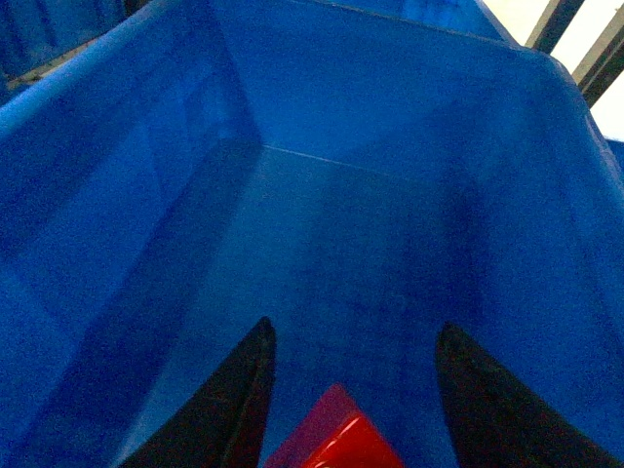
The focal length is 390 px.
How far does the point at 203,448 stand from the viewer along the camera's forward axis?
0.062m

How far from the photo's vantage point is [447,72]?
1.145 ft

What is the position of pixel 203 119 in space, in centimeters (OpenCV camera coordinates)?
(-11.1, -12.2, 38.3)

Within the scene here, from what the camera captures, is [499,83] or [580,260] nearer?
[580,260]

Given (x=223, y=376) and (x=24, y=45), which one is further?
(x=24, y=45)

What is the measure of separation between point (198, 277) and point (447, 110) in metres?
0.277

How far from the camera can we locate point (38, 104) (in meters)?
0.190

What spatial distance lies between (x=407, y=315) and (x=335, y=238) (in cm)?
10.1

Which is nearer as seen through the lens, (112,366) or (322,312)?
(112,366)

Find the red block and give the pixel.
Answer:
(340, 444)

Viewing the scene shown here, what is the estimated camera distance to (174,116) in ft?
1.062

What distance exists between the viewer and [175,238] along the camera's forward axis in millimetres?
351

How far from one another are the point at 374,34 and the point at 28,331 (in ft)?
1.103

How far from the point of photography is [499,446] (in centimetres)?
7.1

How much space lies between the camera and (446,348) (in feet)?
0.302

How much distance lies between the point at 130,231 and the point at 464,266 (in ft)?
0.970

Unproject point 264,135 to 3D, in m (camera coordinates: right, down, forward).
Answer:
(-0.057, -0.120, 0.431)

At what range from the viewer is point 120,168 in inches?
10.42
